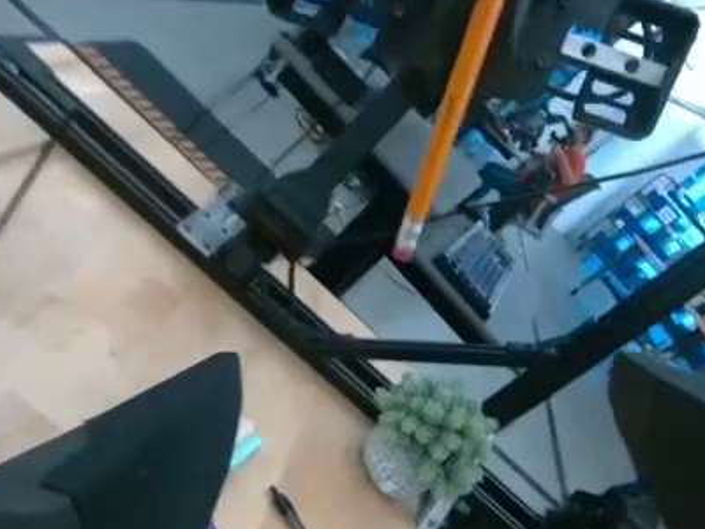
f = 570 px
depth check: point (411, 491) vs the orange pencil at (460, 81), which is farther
Seen from the camera, of point (411, 491) and the orange pencil at (460, 81) the further one is point (411, 491).
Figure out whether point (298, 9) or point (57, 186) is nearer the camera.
From the camera's viewpoint, the closer of point (57, 186) and point (298, 9) is point (298, 9).
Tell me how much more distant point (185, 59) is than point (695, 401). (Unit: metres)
Along the depth axis, point (185, 59) lies beyond point (695, 401) by 3.073 meters.
